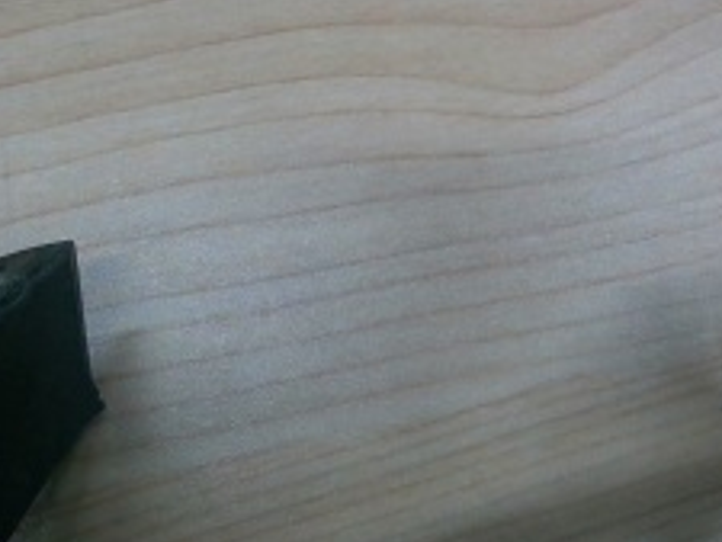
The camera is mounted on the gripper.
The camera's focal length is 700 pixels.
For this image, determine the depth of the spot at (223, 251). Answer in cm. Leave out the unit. 10.8
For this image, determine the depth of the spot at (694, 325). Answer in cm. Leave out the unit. 10.4
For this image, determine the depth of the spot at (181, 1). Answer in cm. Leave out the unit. 12.7
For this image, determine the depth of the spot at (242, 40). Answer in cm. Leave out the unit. 12.4
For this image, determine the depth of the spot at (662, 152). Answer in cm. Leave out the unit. 11.6
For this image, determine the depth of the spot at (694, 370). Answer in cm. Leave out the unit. 10.1
